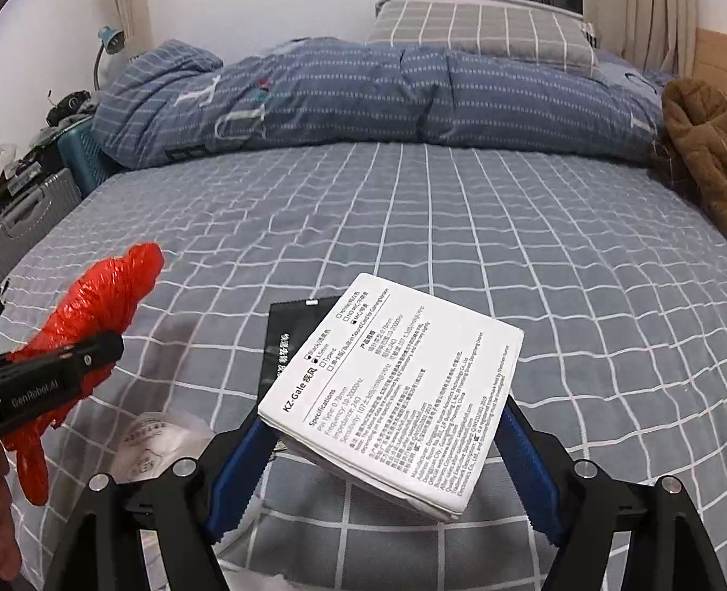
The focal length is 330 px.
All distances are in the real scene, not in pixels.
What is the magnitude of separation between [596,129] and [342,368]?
0.794 metres

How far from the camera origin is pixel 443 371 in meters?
0.103

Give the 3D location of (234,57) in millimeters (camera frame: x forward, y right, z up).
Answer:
(894, -480, 861)

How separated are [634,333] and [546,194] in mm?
297

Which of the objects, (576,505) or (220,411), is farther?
(220,411)

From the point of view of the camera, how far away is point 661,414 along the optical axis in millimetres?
154

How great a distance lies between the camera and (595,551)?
37 millimetres

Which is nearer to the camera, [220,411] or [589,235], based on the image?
[220,411]

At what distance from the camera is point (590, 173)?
53.1 centimetres

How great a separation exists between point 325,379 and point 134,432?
0.152 metres

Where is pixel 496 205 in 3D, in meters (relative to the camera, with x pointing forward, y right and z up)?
(0.406, 0.175, 0.123)

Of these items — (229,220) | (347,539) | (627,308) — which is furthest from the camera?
(229,220)

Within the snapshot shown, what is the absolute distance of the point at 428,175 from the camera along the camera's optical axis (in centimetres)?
50.8

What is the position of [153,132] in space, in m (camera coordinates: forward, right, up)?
(0.717, -0.602, 0.468)

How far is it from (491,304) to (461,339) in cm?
15.9

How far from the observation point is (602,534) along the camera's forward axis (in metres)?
0.041

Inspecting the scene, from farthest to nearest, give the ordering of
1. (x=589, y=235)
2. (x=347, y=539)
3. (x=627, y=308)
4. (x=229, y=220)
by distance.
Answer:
1. (x=229, y=220)
2. (x=589, y=235)
3. (x=627, y=308)
4. (x=347, y=539)

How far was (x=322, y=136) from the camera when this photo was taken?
0.658m

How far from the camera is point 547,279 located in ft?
0.891

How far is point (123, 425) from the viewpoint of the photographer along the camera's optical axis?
193mm

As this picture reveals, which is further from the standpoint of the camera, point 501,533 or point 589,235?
point 589,235

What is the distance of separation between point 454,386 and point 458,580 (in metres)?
0.108

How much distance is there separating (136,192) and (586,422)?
0.914 meters
